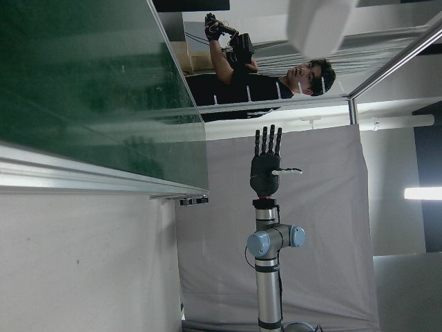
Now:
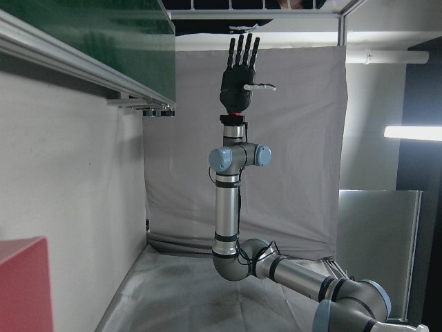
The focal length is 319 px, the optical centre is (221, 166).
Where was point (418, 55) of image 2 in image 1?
[424, 118]
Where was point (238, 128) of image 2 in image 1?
[270, 210]
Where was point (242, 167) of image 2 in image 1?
[279, 249]
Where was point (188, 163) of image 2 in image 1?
[220, 245]
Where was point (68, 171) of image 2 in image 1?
[124, 269]
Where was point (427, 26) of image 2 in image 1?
[427, 93]
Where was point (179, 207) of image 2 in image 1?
[214, 291]
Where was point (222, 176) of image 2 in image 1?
[260, 260]
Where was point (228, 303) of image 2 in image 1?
out of view
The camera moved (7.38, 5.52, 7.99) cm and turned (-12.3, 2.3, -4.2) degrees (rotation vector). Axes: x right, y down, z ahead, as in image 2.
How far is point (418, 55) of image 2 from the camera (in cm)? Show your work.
In image 1: (424, 118)
Lens distortion: small
Corrected for the turn = (424, 118) rotated by (12.3, -2.3, 4.2) degrees = (422, 62)
Disparity in y = 62 − 55 = 7 px, too small to triangulate
Estimated depth ≈ 315.9 cm
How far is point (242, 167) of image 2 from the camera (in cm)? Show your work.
In image 1: (279, 249)
Lens distortion: small
Corrected for the turn = (279, 249) rotated by (12.3, -2.3, 4.2) degrees = (261, 182)
Disparity in x = 261 − 242 = 19 px
Pixels from centre = 261 − 221 = 40 px
Depth = (focal length × move right − pixels from centre × move ahead) / disparity = (319 × 7.38 − 40 × 7.99) / 19 = (2354.22 − 319.6) / 19 = 2034.62 / 19 = 107.1 cm
